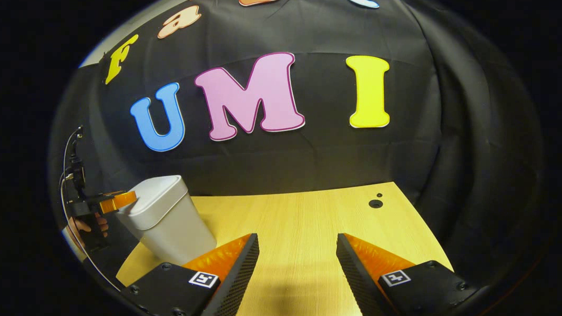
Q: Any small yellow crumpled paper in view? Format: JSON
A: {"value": false}
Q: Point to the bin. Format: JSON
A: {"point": [170, 224]}
